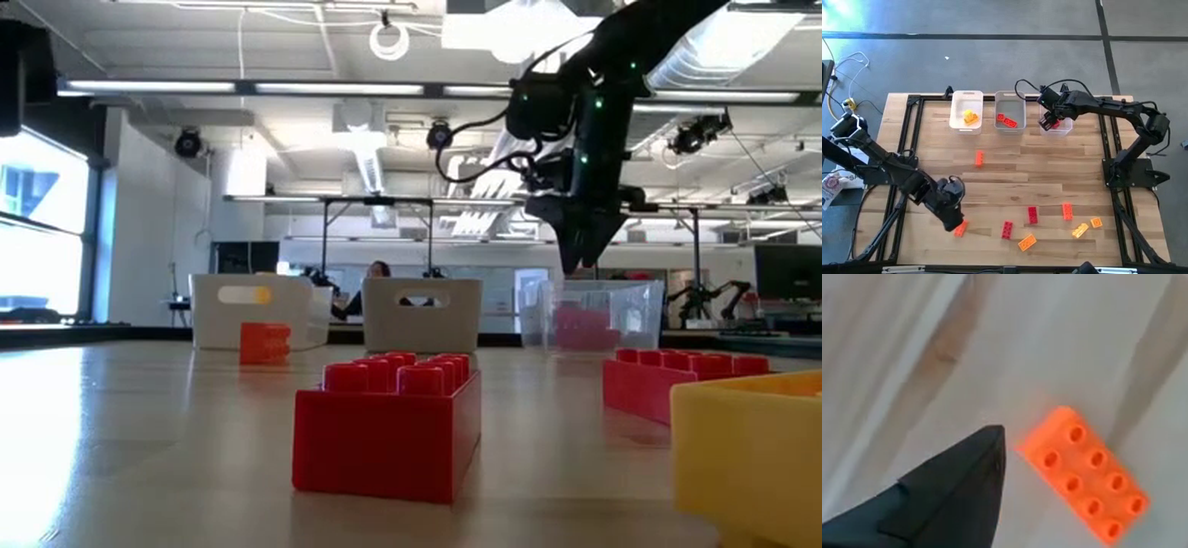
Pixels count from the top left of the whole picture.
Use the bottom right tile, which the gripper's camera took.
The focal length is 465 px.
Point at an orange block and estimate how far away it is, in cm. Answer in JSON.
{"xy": [1084, 474], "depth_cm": 21.4}
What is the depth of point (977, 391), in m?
0.22
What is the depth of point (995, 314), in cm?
22.3
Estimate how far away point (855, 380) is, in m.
0.20
